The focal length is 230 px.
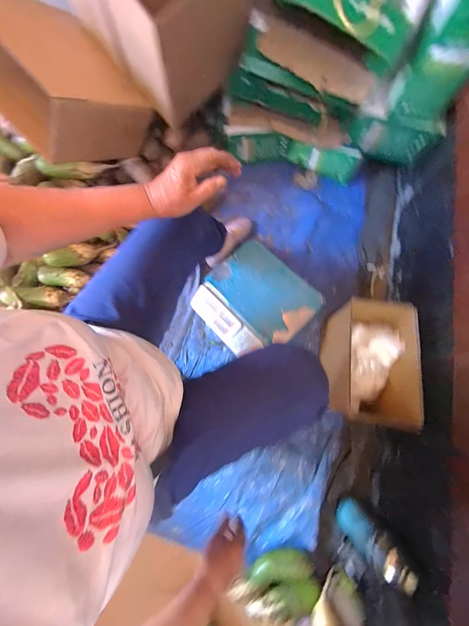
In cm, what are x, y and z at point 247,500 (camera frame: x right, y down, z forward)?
(3.5, 52.4, 64.0)

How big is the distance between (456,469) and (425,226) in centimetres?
66.2

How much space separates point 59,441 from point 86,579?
4.08 inches

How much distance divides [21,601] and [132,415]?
0.508ft

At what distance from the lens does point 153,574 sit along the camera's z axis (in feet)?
2.04

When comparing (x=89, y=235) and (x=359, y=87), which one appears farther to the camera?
(x=359, y=87)

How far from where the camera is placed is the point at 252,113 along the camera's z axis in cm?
79.3

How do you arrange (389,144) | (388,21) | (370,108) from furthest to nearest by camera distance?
(389,144), (370,108), (388,21)

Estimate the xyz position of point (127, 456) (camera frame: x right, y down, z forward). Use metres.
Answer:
(-0.111, 0.148, 0.237)

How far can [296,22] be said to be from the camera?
56.2 centimetres

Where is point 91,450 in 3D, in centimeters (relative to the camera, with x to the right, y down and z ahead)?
(-13.3, 12.8, 21.3)

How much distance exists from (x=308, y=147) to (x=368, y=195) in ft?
0.96

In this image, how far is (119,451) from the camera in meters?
0.23

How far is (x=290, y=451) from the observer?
0.66 meters

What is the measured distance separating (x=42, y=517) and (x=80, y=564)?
5.3 centimetres

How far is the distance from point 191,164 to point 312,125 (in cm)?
74.4

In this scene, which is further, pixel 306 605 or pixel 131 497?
pixel 306 605

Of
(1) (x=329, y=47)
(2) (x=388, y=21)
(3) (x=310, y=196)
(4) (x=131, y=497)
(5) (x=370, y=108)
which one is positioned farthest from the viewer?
(3) (x=310, y=196)

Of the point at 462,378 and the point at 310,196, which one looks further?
the point at 310,196

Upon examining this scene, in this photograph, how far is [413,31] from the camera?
524mm

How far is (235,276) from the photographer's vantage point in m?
0.74

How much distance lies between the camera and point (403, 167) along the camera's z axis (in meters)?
0.78

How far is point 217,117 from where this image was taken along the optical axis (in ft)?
2.65
